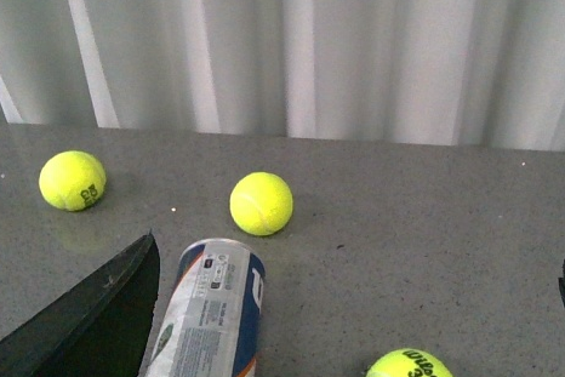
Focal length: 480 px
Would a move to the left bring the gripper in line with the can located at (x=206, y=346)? Yes.
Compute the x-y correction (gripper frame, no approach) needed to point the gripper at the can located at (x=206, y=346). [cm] Left: 8.2 cm, down: 21.7 cm.
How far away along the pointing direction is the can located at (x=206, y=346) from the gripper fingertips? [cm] 14.1 cm.
